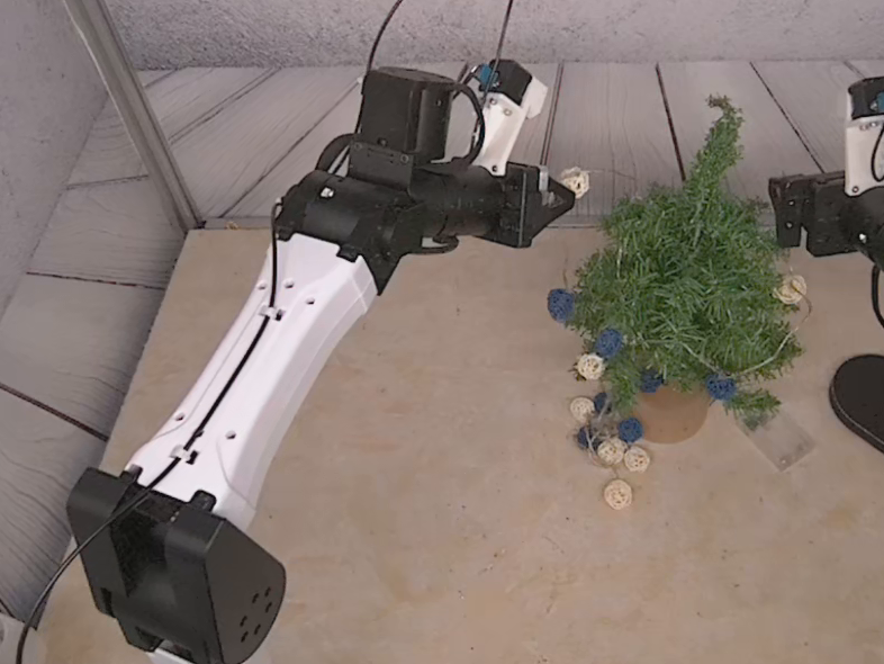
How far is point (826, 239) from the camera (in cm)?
72.1
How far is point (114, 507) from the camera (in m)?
0.454
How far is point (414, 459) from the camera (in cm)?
99.7
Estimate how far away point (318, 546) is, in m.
0.923
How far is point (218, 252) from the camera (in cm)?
122.3
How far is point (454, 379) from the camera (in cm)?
106.5
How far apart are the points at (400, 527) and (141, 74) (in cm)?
66.1
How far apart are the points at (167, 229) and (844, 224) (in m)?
0.951
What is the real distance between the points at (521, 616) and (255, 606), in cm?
42.8
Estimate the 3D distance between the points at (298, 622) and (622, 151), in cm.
72.0
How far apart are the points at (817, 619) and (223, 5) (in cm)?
96.3
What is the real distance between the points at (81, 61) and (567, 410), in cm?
71.8
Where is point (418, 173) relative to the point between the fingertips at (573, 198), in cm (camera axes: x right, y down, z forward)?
-12.1, -0.6, -12.3
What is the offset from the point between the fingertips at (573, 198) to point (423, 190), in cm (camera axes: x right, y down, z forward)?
-11.6, 0.7, -13.0
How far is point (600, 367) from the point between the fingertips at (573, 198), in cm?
20.8
